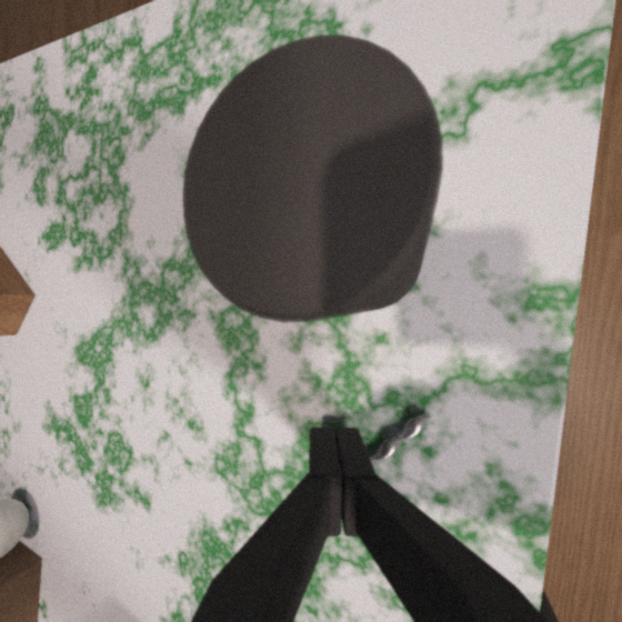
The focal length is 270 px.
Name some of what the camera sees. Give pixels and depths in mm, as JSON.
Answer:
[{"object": "cylinder", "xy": [314, 181], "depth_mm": 41}]

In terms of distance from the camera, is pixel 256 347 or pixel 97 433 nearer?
pixel 256 347

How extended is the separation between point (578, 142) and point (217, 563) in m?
0.251

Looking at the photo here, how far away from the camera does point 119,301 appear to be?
0.572ft

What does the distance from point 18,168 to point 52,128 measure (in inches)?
1.90

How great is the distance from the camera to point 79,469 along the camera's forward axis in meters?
0.192

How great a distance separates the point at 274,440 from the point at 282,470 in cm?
1.5

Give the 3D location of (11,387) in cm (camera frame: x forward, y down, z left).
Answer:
(21.9, 6.1, 23.9)

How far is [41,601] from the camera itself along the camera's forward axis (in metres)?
0.212

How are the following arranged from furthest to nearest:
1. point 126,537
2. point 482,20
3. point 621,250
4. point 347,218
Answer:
point 621,250 → point 126,537 → point 482,20 → point 347,218

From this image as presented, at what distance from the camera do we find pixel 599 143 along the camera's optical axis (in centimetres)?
62.8

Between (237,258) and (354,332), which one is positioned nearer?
(237,258)

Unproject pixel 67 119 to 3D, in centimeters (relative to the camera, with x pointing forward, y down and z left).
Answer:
(18.8, -13.1, 16.7)

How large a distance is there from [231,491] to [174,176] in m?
0.177

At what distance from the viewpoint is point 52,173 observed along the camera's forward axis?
0.195 metres

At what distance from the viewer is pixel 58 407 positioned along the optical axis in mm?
199

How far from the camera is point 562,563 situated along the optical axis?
2.196ft

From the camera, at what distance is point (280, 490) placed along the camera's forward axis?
0.450 ft
